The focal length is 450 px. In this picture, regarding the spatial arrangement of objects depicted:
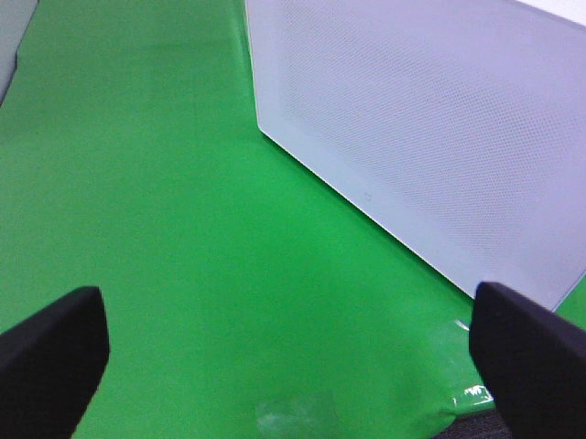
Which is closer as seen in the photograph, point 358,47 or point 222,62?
point 358,47

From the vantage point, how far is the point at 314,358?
1.189ft

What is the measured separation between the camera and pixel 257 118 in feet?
1.730

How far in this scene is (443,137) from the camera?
1.002ft

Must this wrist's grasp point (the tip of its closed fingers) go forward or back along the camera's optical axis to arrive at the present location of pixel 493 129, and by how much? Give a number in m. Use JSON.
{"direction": "forward", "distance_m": 0.149}

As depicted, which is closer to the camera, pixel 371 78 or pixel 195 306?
pixel 371 78

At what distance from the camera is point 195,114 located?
22.99 inches

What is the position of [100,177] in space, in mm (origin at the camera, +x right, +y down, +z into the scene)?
(-215, -24, 512)

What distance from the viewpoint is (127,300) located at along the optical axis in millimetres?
405

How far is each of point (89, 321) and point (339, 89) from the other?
302 mm

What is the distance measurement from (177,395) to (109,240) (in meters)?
0.178

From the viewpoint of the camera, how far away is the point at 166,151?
0.539 metres

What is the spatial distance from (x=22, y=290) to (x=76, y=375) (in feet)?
1.222

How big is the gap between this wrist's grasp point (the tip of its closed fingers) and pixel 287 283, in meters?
0.292

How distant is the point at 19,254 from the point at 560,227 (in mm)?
460

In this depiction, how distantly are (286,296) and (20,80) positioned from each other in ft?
1.729

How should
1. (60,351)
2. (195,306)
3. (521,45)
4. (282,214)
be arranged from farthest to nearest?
(282,214)
(195,306)
(521,45)
(60,351)

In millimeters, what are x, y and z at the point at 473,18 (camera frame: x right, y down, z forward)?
(98, -97, 245)

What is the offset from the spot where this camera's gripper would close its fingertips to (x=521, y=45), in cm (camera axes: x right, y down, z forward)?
(11.6, -11.0, 11.0)

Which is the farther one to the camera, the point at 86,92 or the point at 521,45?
the point at 86,92

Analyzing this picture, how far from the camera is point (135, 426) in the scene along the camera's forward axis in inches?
13.16

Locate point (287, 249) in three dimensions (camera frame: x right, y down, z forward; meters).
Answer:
(-0.003, 0.048, 0.435)

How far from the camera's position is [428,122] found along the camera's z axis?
0.309 meters

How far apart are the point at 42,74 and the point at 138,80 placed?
14.7 centimetres

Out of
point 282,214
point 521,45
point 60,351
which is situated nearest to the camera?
point 60,351

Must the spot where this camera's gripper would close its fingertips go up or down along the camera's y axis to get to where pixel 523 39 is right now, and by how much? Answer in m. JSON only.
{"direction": "up", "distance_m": 0.112}

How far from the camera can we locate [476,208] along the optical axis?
1.029ft
